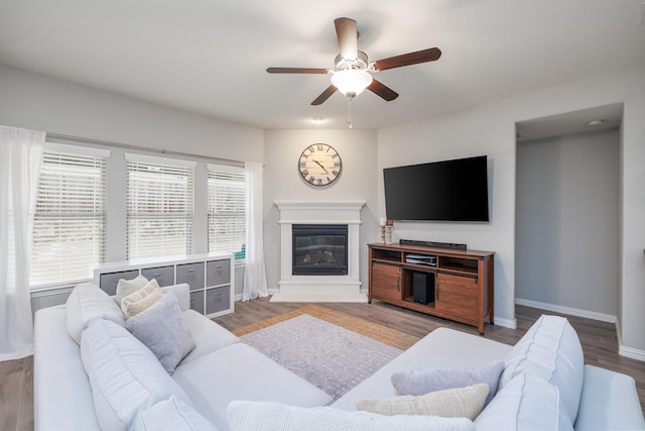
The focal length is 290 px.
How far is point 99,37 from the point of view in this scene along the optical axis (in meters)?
2.33

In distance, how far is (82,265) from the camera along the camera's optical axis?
3197 millimetres

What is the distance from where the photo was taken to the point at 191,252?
4.11 metres

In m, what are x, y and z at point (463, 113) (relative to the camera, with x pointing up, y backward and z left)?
(1.36, -3.89, -1.88)

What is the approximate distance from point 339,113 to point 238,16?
6.97 ft

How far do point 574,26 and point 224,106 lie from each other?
3.54 meters

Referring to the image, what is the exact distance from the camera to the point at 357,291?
4.65 meters

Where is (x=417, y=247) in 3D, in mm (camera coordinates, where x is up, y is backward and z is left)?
(-430, -3883, -1269)

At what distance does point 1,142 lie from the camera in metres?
2.68

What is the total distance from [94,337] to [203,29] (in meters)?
2.19

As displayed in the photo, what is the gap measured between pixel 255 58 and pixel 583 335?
14.7 feet

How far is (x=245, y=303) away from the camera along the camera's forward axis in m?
4.31

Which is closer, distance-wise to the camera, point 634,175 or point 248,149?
point 634,175

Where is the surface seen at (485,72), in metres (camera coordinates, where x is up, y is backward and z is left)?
(1.40, -2.86, -1.60)

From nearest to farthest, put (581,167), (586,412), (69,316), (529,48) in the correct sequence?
(586,412)
(69,316)
(529,48)
(581,167)

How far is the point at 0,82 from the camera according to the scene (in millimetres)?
2738

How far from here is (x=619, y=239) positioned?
3334 mm

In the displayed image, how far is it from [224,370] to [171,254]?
2752 mm

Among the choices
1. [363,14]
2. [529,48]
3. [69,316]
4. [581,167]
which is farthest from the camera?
[581,167]

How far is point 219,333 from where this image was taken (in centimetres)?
210

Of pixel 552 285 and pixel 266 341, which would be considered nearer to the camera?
pixel 266 341

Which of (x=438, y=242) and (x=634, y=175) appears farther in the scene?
(x=438, y=242)

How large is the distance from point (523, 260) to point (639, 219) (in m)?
1.61
